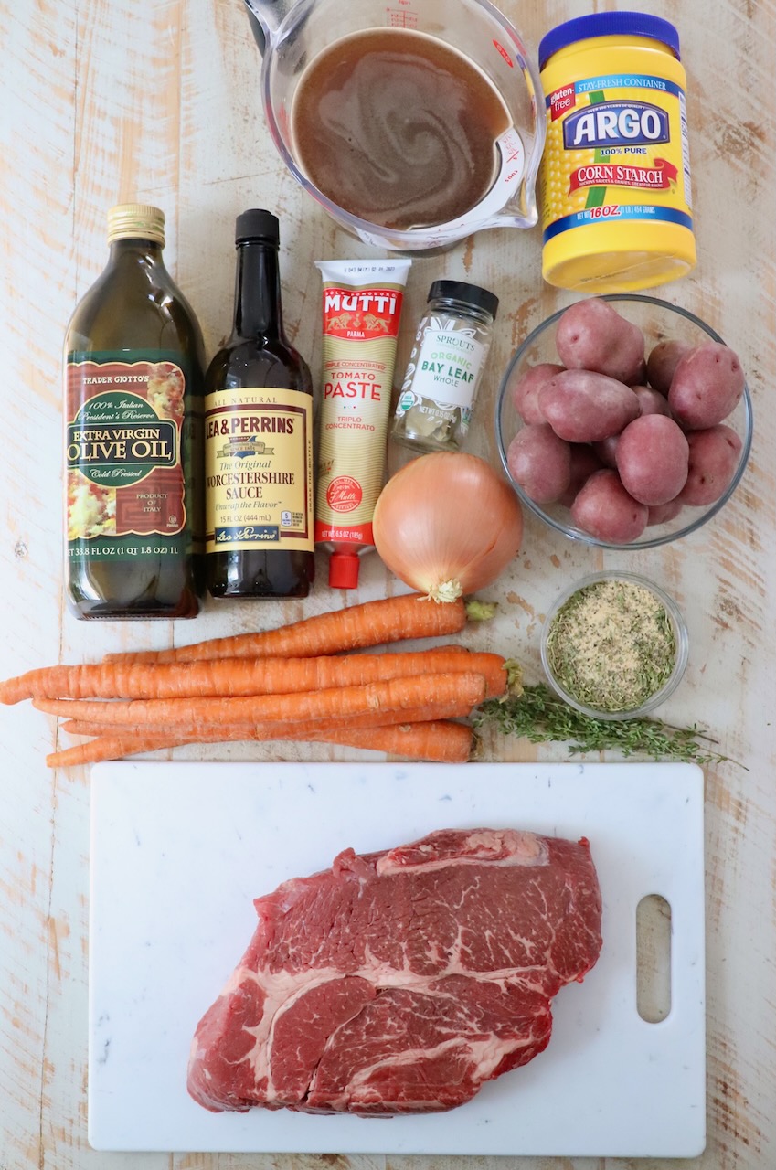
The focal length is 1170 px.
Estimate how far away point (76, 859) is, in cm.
78.1
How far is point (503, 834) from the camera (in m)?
0.740
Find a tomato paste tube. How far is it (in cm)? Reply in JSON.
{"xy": [355, 402], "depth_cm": 75.0}
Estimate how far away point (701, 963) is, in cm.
75.4
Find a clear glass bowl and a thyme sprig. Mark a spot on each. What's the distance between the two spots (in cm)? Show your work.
Clear glass bowl: pixel (654, 333), depth ≈ 76.2 cm
Thyme sprig: pixel (593, 732), depth ≈ 75.3 cm
Offset in the image plane ≈ 26.2 cm
Depth offset = 76.2 - 75.3 = 0.9 cm
Straight-line distance = √(offset in the image plane² + depth offset²) = √(26.2² + 0.9²) = 26.2 cm
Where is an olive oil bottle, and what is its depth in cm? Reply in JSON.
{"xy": [134, 431], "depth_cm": 71.0}
